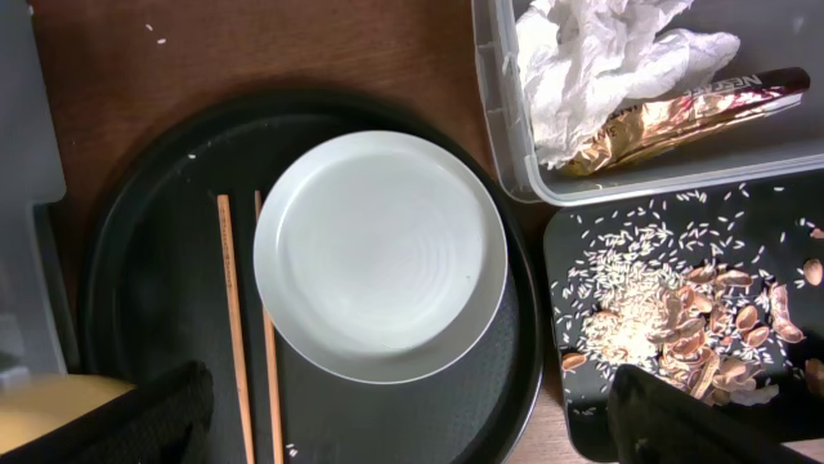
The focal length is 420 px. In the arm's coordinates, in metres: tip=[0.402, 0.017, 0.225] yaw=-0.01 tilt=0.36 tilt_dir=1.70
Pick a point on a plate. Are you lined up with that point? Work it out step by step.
Plate: pixel (380, 251)
Spot straight below the gripper: (425, 253)
Gap right in the picture ≈ -0.036 m
Gap up in the picture ≈ 0.001 m
Picture right, in the arm's axes = (cos(yaw), sin(yaw)) = (cos(-0.01), sin(-0.01)) = (1.000, -0.010)
Picture up, in the arm's axes = (-sin(yaw), cos(yaw)) = (0.010, 1.000)
Move = gap right × picture right + gap up × picture up = -0.036 × (1.000, -0.010) + 0.001 × (0.010, 1.000) = (-0.036, 0.001) m
Goal = tip + move = (0.402, 0.017) + (-0.036, 0.001) = (0.366, 0.018) m
Length of the move = √((-0.036)² + 0.001²) = 0.036 m
Lined up (within 0.02 m)? 0.036 ≥ 0.02, so no
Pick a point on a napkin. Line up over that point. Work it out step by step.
Napkin: pixel (605, 58)
Spot straight below the gripper: (425, 253)
Gap right in the picture ≈ 0.113 m
Gap up in the picture ≈ 0.129 m
Picture right, in the arm's axes = (cos(yaw), sin(yaw)) = (cos(-0.01), sin(-0.01)) = (1.000, -0.010)
Picture up, in the arm's axes = (-sin(yaw), cos(yaw)) = (0.010, 1.000)
Move = gap right × picture right + gap up × picture up = 0.113 × (1.000, -0.010) + 0.129 × (0.010, 1.000) = (0.114, 0.128) m
Goal = tip + move = (0.402, 0.017) + (0.114, 0.128) = (0.516, 0.145) m
Length of the move = √(0.114² + 0.128²) = 0.171 m
Lined up before moving (within 0.02 m)? 0.171 ≥ 0.02, so no
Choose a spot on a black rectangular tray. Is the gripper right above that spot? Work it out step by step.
Black rectangular tray: pixel (767, 217)
Spot straight below the gripper: (425, 253)
Gap right in the picture ≈ 0.261 m
Gap up in the picture ≈ 0.029 m
Picture right, in the arm's axes = (cos(yaw), sin(yaw)) = (cos(-0.01), sin(-0.01)) = (1.000, -0.010)
Picture up, in the arm's axes = (-sin(yaw), cos(yaw)) = (0.010, 1.000)
Move = gap right × picture right + gap up × picture up = 0.261 × (1.000, -0.010) + 0.029 × (0.010, 1.000) = (0.261, 0.026) m
Goal = tip + move = (0.402, 0.017) + (0.261, 0.026) = (0.663, 0.043) m
Length of the move = √(0.261² + 0.026²) = 0.262 m
Lined up (within 0.02 m)? 0.262 ≥ 0.02, so no
